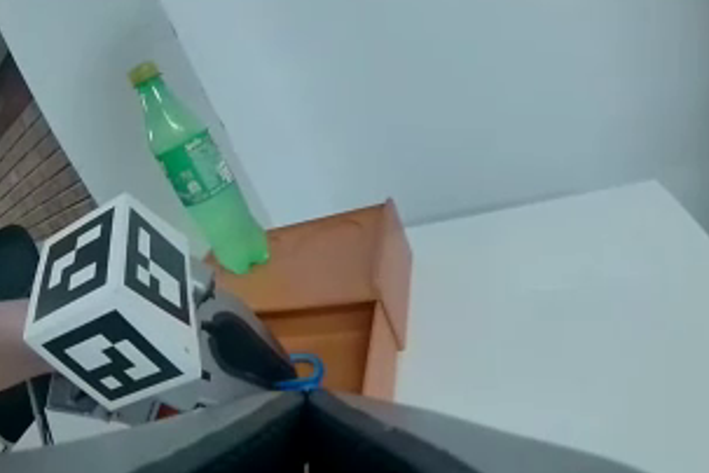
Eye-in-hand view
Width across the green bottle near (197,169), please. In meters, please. 0.061 m or so.
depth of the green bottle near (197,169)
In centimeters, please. It's about 33.1 cm away.
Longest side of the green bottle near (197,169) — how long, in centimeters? Roughly 23.6 cm.
